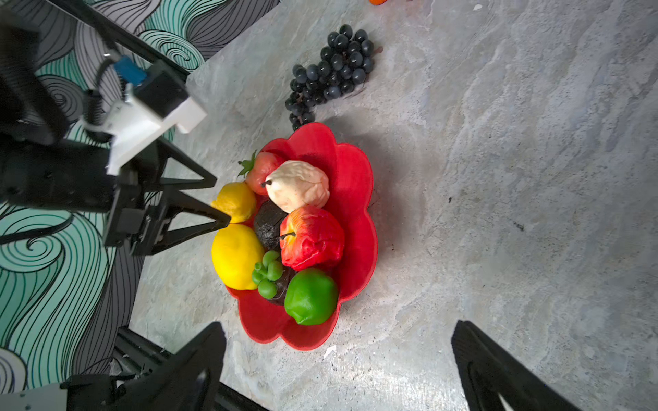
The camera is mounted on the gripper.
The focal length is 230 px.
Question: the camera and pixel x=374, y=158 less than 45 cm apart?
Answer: yes

